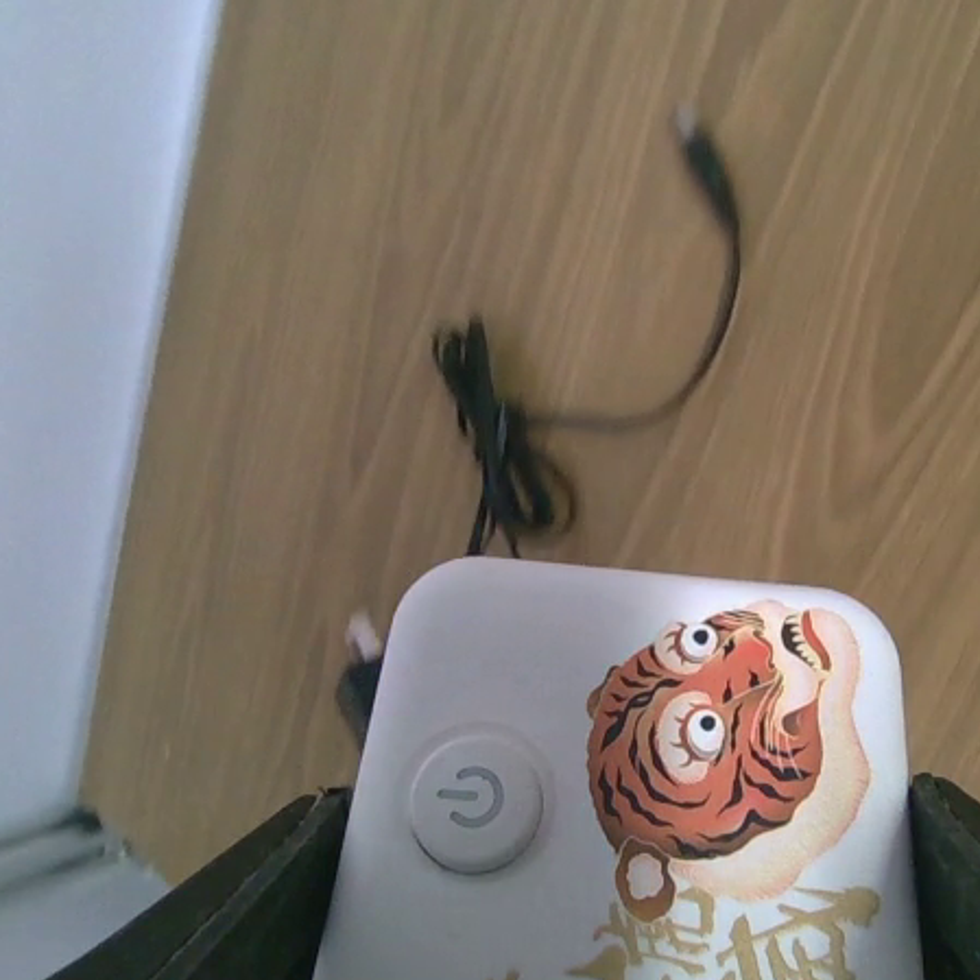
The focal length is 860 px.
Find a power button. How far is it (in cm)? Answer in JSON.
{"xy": [476, 786], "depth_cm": 8.1}
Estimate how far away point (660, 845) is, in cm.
8.0
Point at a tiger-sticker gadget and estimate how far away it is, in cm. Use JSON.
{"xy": [730, 773], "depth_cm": 8.4}
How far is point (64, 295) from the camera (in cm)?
34.0
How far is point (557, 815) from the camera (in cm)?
8.1
